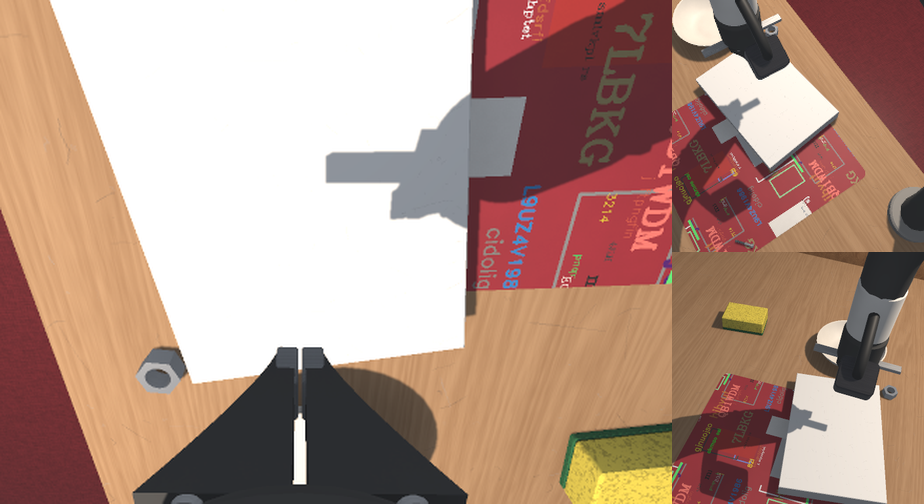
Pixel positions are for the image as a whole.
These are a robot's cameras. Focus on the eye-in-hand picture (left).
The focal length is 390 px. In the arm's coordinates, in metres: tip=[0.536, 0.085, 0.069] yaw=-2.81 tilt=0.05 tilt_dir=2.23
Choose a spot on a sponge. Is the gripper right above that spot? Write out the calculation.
Sponge: pixel (647, 465)
Spot straight below the gripper: (297, 245)
Error right in the picture ≈ 0.244 m
Error up in the picture ≈ -0.167 m
Picture right, in the arm's axes = (cos(yaw), sin(yaw)) = (cos(-2.81), sin(-2.81)) = (-0.946, -0.326)
Picture up, in the arm's axes = (-sin(yaw), cos(yaw)) = (0.326, -0.946)
Move = error right × picture right + error up × picture up = 0.244 × (-0.946, -0.326) + (-0.167) × (0.326, -0.946) = (-0.285, 0.078) m
Target = tip + move = (0.536, 0.085) + (-0.285, 0.078) = (0.251, 0.163) m
Length of the move = √((-0.285)² + 0.078²) = 0.295 m
Lined up (within 0.02 m)? 0.295 ≥ 0.02, so no
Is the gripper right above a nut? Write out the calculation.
Nut: pixel (160, 378)
Spot straight below the gripper: (297, 245)
Error right in the picture ≈ -0.094 m
Error up in the picture ≈ -0.109 m
Picture right, in the arm's axes = (cos(yaw), sin(yaw)) = (cos(-2.81), sin(-2.81)) = (-0.946, -0.326)
Picture up, in the arm's axes = (-sin(yaw), cos(yaw)) = (0.326, -0.946)
Move = error right × picture right + error up × picture up = -0.094 × (-0.946, -0.326) + (-0.109) × (0.326, -0.946) = (0.053, 0.134) m
Target = tip + move = (0.536, 0.085) + (0.053, 0.134) = (0.589, 0.219) m
Length of the move = √(0.053² + 0.134²) = 0.144 m
Lined up (within 0.02 m)? 0.144 ≥ 0.02, so no
